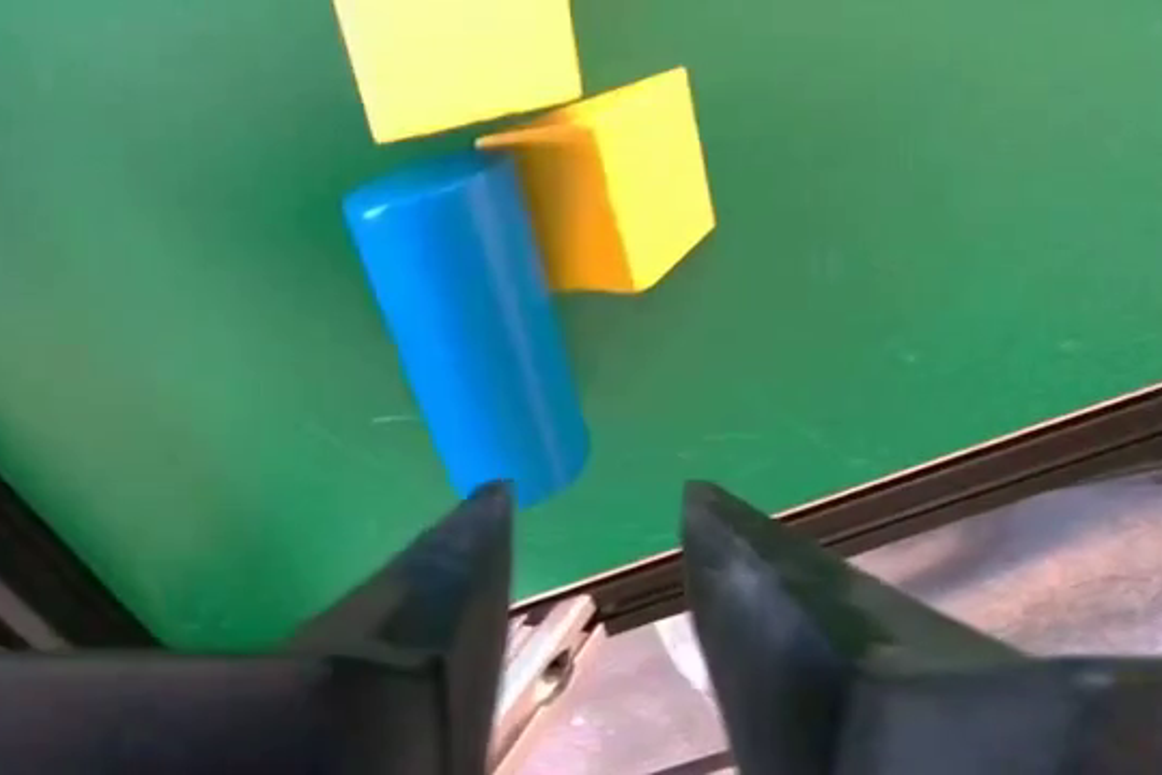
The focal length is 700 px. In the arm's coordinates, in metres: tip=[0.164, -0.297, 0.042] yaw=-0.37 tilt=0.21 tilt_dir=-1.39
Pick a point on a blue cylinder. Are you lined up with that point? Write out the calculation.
Blue cylinder: pixel (468, 323)
Going straight down, the gripper lands at: (576, 415)
Gap right in the image ≈ -0.019 m
Gap up in the image ≈ 0.022 m
Image right, in the arm's axes = (cos(yaw), sin(yaw)) = (cos(-0.37), sin(-0.37)) = (0.932, -0.362)
Image up, in the arm's axes = (-sin(yaw), cos(yaw)) = (0.362, 0.932)
Move = gap right × image right + gap up × image up = -0.019 × (0.932, -0.362) + 0.022 × (0.362, 0.932) = (-0.010, 0.027) m
Goal = tip + move = (0.164, -0.297) + (-0.010, 0.027) = (0.154, -0.270) m
Distance to move = √((-0.010)² + 0.027²) = 0.029 m
Lined up (within 0.02 m)? 0.029 ≥ 0.02, so no
